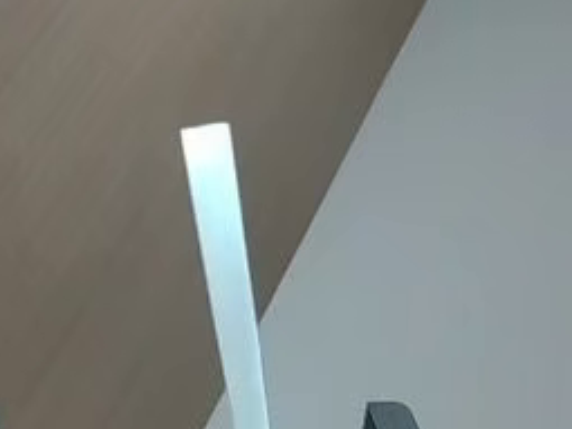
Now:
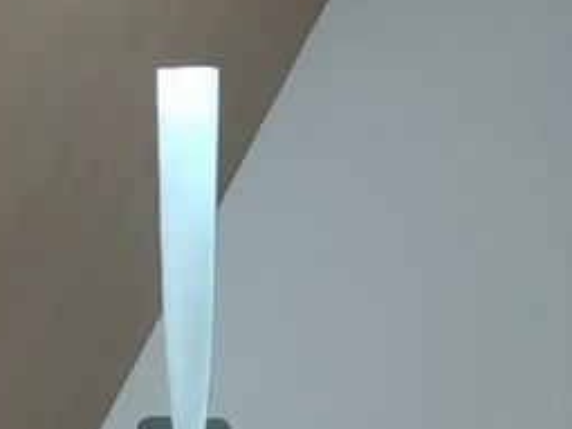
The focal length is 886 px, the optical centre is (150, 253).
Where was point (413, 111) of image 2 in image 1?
[486, 149]
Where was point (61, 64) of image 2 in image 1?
[134, 118]
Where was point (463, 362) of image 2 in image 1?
[542, 398]
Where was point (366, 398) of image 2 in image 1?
out of view
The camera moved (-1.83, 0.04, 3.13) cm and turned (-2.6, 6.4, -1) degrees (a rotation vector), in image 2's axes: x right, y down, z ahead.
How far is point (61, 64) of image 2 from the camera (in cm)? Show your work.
In image 1: (134, 118)
Lens distortion: small
Corrected for the turn = (134, 118) rotated by (2.6, -6.4, 1) degrees = (37, 74)
Shift in x = 37 - 61 = -24 px
Pixels from centre = 37 - 150 = -113 px
Depth = (focal length * move right - pixels from centre * move ahead) / shift = (886 * (-1.83) - (-113) * 3.13) / (-24) = (-1621.38 - (-353.69)) / (-24) = -1267.69 / (-24) = 52.8 cm
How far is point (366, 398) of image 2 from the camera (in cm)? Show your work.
In image 1: out of view, so can't triangulate
Estimated depth ~ 70.9 cm
